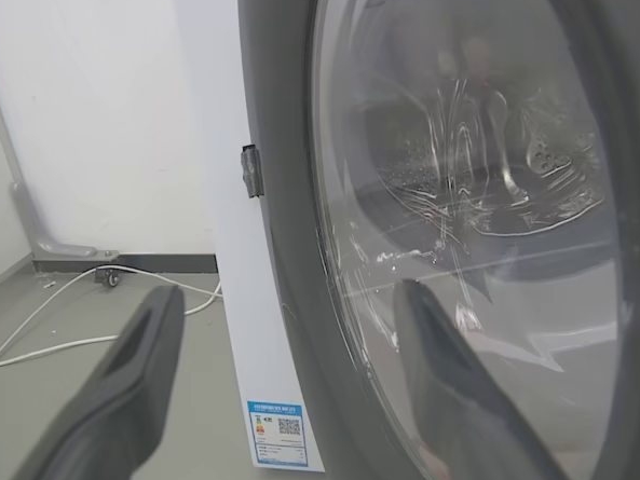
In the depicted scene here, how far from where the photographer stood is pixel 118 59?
107.2 centimetres

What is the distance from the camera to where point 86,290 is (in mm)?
1249

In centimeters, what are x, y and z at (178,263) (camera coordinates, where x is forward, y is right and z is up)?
(129.0, -34.8, -6.0)

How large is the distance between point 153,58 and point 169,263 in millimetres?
482

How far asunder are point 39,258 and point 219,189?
3.248 ft

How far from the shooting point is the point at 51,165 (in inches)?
47.83

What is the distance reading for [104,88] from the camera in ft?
3.634

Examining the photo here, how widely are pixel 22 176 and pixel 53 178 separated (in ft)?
0.264

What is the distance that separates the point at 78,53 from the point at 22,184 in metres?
0.363

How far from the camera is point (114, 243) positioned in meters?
1.294

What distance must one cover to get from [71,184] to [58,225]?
0.130 m

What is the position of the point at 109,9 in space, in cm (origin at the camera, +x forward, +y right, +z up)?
(102.8, -40.8, 44.7)

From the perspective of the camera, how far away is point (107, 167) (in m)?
1.195

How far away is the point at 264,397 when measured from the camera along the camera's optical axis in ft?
2.091

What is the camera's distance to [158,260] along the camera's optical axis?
129.3cm

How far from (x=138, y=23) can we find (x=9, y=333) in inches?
27.71

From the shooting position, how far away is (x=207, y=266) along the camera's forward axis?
127.2 centimetres

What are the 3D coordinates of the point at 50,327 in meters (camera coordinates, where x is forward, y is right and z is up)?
(1.119, -0.583, -0.189)
